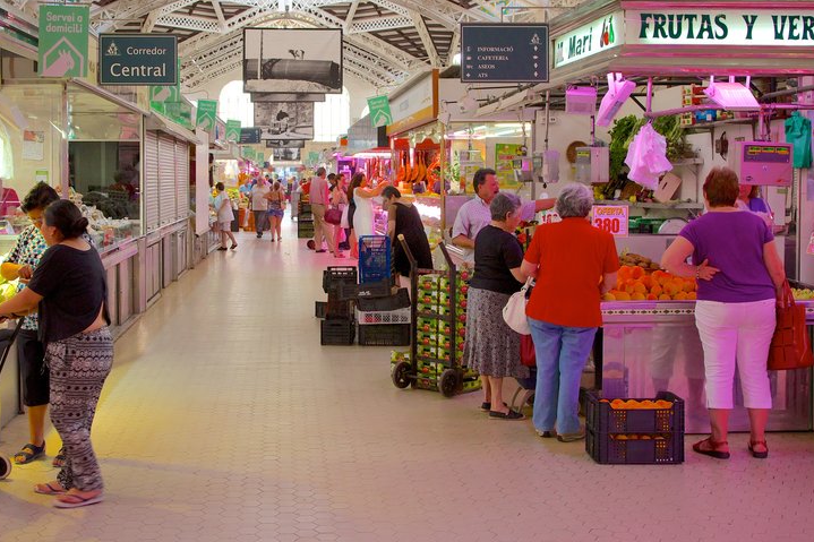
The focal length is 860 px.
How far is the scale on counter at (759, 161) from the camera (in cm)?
516.8
